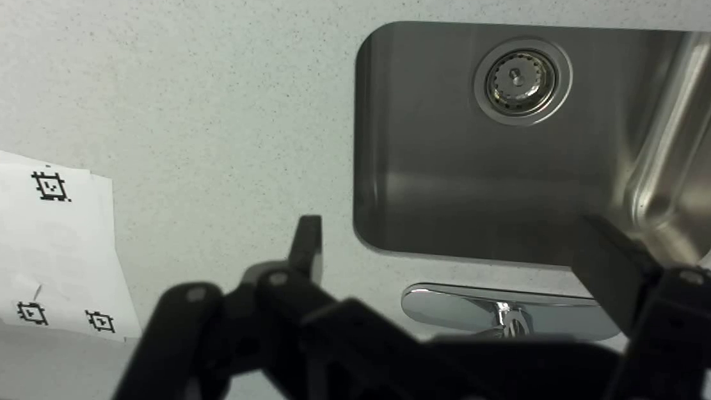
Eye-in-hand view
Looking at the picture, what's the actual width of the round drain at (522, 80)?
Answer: roughly 11.8 cm
